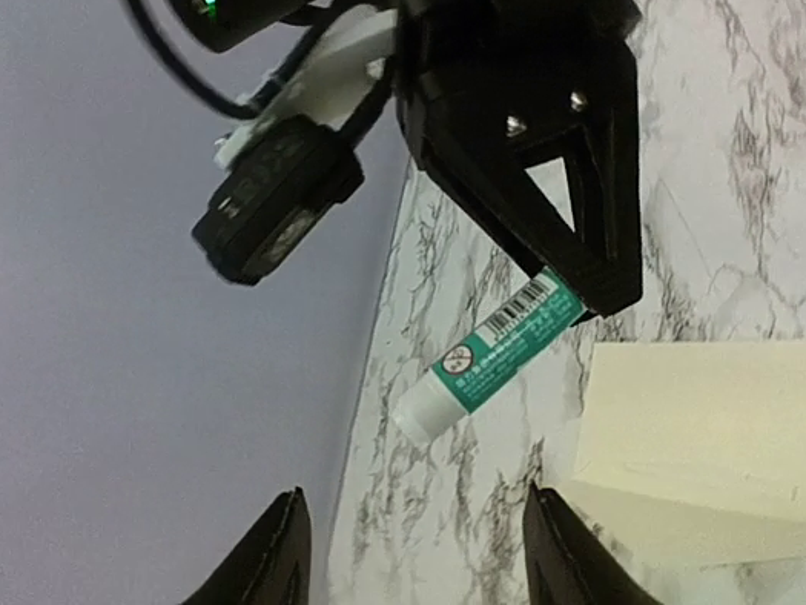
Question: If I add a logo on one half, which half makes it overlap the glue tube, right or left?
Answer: right

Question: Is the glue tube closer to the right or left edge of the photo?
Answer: right

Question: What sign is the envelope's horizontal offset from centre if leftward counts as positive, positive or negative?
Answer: negative

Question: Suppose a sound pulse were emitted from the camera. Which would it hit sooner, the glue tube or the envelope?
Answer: the glue tube

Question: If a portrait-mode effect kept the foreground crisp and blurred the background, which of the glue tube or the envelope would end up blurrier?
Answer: the envelope

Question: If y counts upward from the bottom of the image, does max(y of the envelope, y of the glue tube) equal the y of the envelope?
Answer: no

